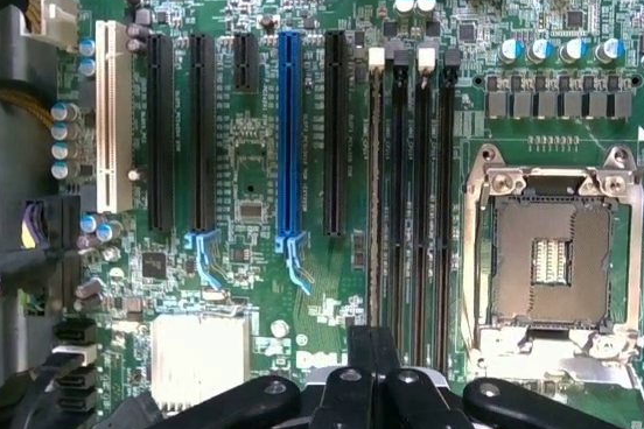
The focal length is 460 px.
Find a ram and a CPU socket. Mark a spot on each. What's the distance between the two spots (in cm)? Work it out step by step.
Ram: at (376, 208), depth ≈ 20.7 cm
CPU socket: at (548, 255), depth ≈ 20.2 cm
Gap in the image plane ≈ 7.9 cm
Depth gap = 20.7 − 20.2 = 0.5 cm
Total distance = √(gap in the image plane² + depth gap²) = √(7.9² + 0.5²) = 7.9 cm
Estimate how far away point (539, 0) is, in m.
0.199
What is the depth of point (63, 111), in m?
0.212
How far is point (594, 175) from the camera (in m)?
0.197
